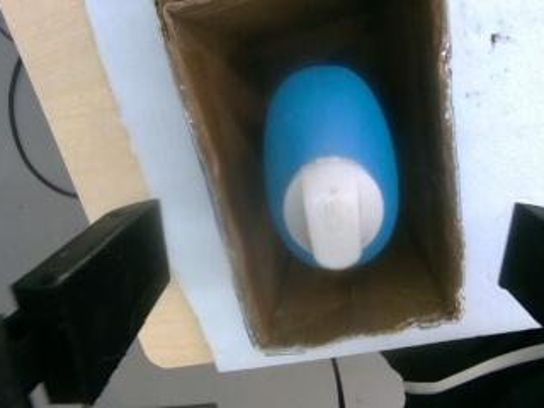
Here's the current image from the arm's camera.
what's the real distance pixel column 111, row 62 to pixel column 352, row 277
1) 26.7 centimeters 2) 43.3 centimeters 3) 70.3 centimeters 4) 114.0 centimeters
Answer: 1) 26.7 centimeters
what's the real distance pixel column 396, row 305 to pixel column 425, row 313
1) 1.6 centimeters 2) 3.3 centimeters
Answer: 1) 1.6 centimeters
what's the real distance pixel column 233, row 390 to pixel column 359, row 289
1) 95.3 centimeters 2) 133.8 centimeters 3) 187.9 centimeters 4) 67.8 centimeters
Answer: 2) 133.8 centimeters
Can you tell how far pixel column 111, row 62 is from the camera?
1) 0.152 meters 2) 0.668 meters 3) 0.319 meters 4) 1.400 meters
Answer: 3) 0.319 meters
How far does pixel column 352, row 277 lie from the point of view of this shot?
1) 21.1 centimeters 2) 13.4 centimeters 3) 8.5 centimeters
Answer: 1) 21.1 centimeters
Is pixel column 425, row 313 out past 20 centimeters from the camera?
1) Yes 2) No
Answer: 2) No
